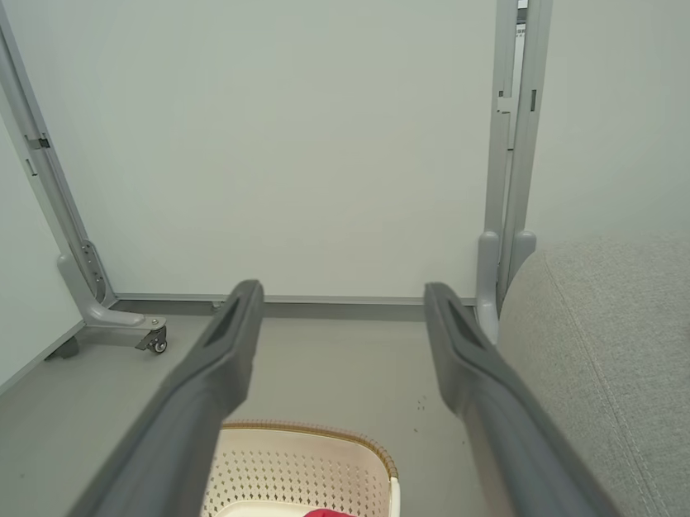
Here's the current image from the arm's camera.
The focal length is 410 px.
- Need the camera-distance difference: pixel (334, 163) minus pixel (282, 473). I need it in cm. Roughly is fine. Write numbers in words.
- Twenty-five centimetres.
